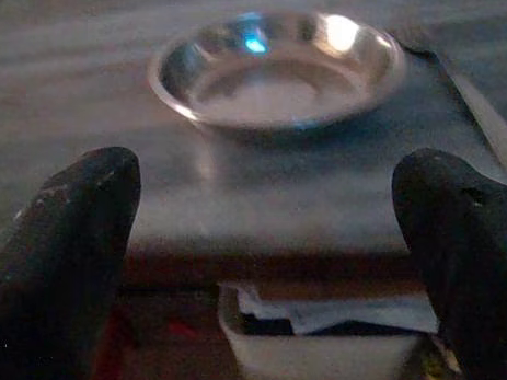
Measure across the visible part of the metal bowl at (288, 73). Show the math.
Actual size: about 14.8 cm
Edges: (149, 73), (404, 73)
Apparent size = 404 - 149 = 255 px
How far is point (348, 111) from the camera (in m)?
0.228
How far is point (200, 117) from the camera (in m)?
0.232
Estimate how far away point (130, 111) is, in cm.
28.3
